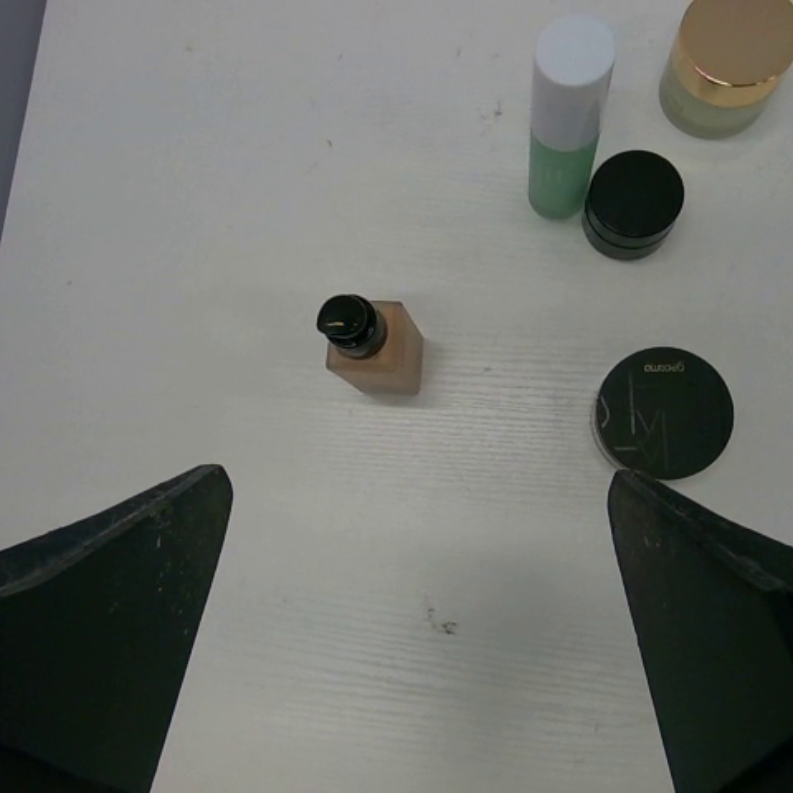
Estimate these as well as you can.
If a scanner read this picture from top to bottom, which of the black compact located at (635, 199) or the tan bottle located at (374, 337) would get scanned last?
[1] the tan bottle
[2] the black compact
1
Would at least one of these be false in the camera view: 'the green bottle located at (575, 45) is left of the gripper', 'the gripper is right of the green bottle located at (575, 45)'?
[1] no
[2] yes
2
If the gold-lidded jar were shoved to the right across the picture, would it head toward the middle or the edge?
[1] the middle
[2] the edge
2
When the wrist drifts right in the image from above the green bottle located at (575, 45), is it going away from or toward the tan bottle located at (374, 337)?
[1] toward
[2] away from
2
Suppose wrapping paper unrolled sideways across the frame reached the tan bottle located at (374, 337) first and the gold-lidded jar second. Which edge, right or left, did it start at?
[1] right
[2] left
2
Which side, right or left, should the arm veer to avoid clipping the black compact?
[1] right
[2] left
2
